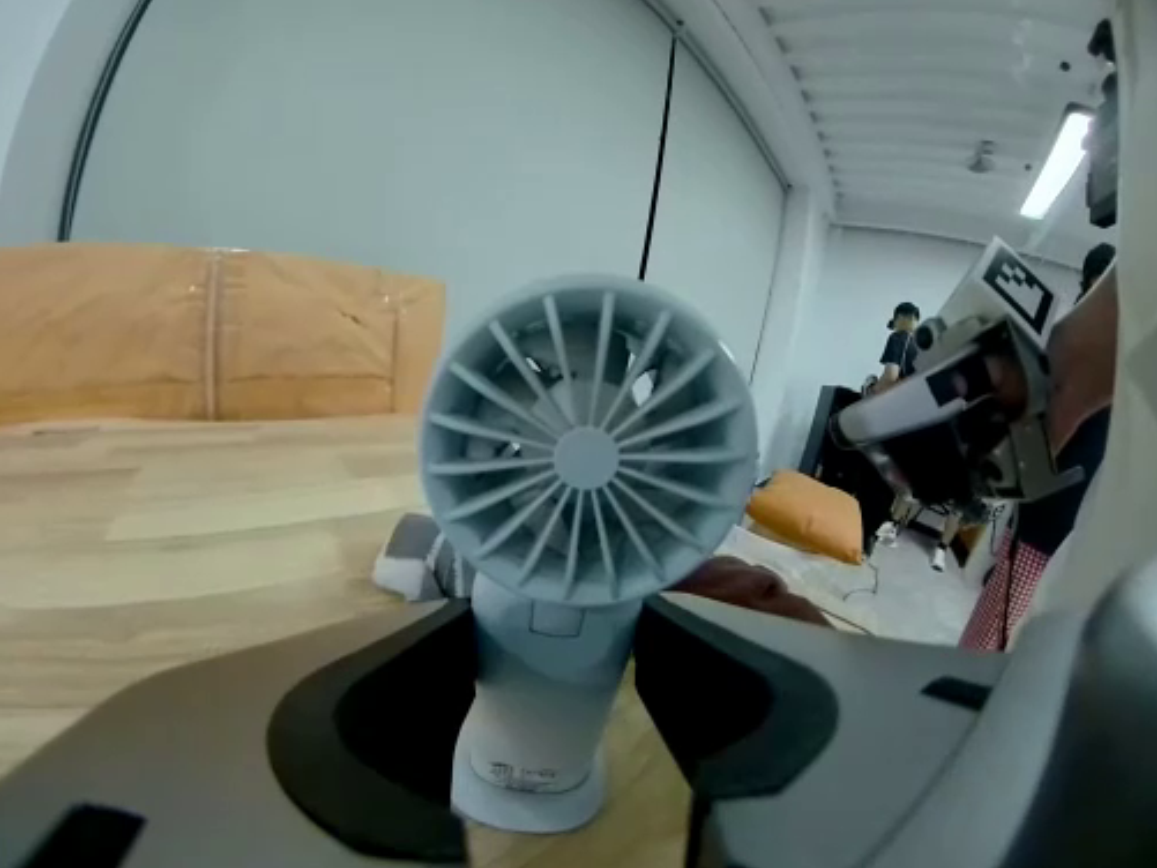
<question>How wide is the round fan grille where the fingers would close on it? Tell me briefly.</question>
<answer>Roughly 0.067 meters.</answer>
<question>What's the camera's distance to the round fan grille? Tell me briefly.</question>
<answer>Roughly 0.067 meters from the viewpoint.</answer>
